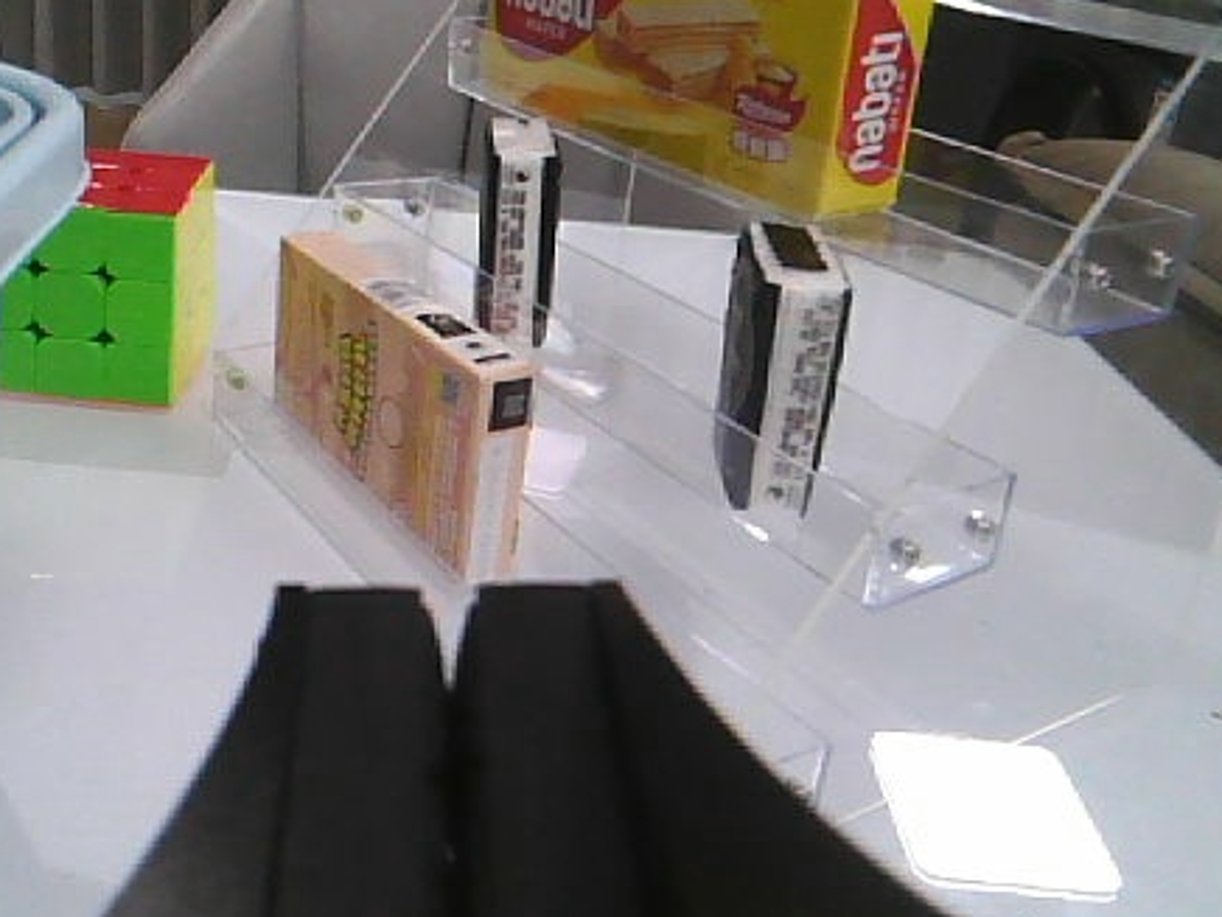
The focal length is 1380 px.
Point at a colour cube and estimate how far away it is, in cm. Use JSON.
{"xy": [110, 273], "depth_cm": 58.0}
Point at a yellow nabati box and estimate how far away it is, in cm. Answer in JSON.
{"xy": [699, 23], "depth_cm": 46.8}
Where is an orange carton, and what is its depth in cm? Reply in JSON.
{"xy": [393, 394], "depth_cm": 50.4}
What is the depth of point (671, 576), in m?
0.515
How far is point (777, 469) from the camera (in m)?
0.396
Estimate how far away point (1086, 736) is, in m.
0.449
